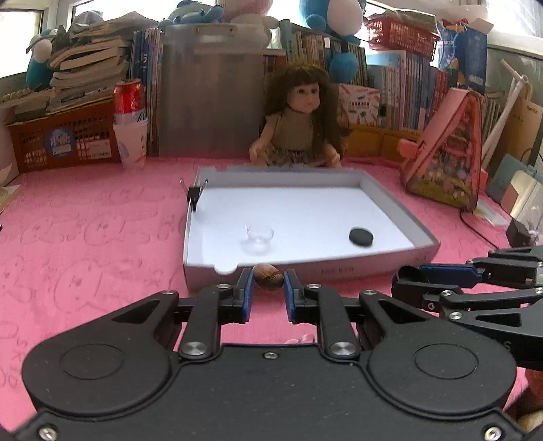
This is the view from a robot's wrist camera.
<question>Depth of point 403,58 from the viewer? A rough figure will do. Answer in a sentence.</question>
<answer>Point 403,58 appears at a camera distance of 51 cm.</answer>
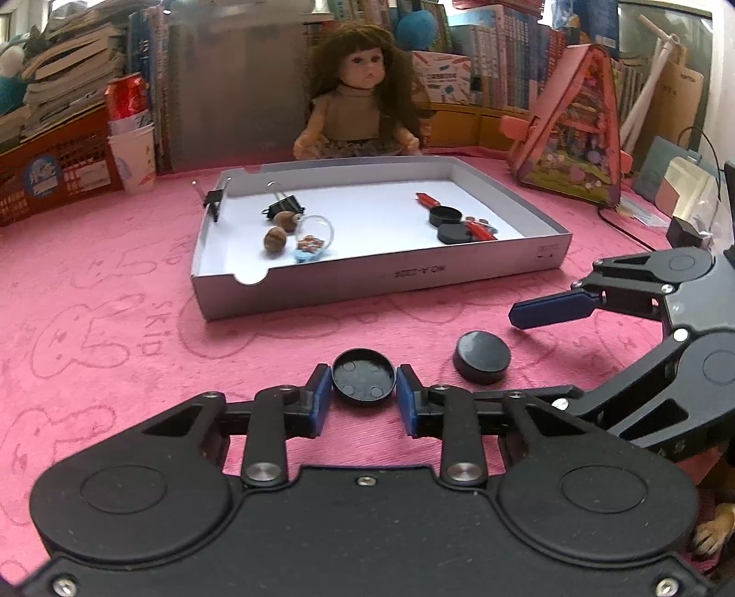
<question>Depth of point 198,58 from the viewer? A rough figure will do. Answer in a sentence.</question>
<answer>Point 198,58 appears at a camera distance of 40 cm.</answer>
